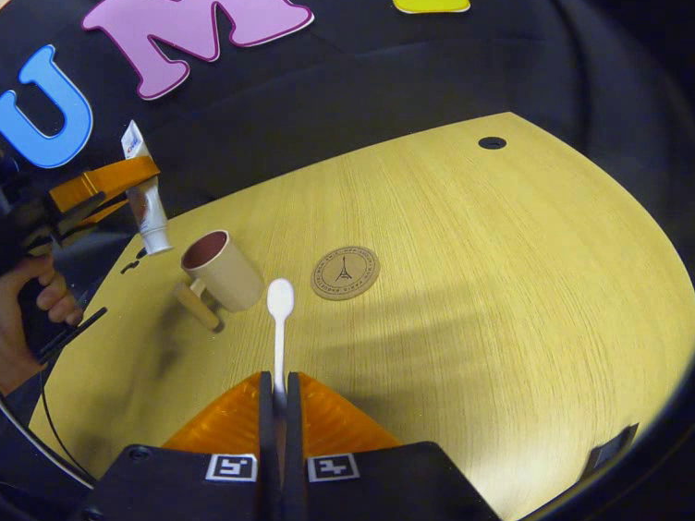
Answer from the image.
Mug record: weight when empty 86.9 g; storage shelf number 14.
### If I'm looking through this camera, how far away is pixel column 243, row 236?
About 0.51 m

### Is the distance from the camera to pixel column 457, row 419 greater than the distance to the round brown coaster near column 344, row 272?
No

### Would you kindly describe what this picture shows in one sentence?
A gripper holds a white spoon over a light wooden table with a mug and a round coaster on it, while another gripper at the left holds a white tube, and colorful letters hang on a dark backdrop behind.

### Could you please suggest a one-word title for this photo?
Tabletop

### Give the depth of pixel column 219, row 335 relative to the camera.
About 0.36 m

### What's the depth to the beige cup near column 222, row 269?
About 0.33 m

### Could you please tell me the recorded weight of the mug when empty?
86.9 g

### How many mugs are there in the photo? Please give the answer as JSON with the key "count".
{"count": 1}

